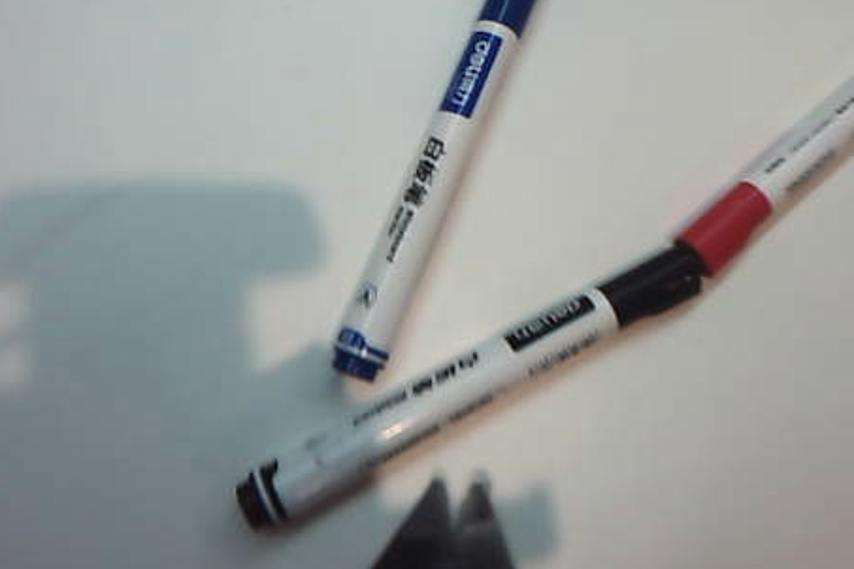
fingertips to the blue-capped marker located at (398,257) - 6.1 inches.
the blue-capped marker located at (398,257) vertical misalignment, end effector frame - Down by 2.4 inches.
